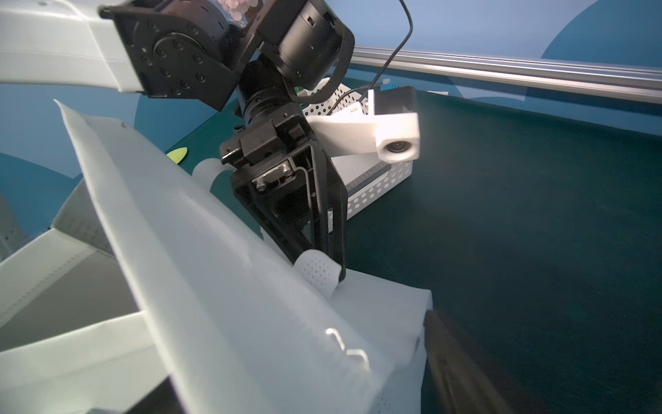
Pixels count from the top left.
1. Estimate how far from the lens the spot at pixel (322, 134) is.
~0.187 meters
2. In this picture, how far from the camera is the spot at pixel (540, 149)?
~0.390 meters
3. checking depth order, the spot at pixel (467, 143) or the spot at pixel (229, 311) nearer the camera?
the spot at pixel (229, 311)
